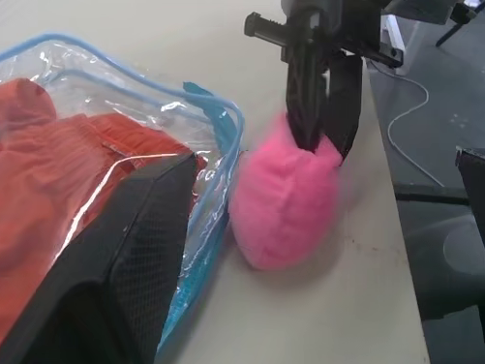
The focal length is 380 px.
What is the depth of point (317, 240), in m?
0.21
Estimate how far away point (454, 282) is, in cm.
39.0
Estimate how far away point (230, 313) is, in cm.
18.7
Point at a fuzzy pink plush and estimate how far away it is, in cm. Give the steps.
Location: (284, 198)
Edges: (265, 269), (299, 149)
Span in pixels = √((299 - 265)² + (269 - 149)²) = 125 px
Real span ≈ 6.6 cm
Depth = focal length × real span / span in pixels = 380 × 6.6 / 125 = 20.1 cm
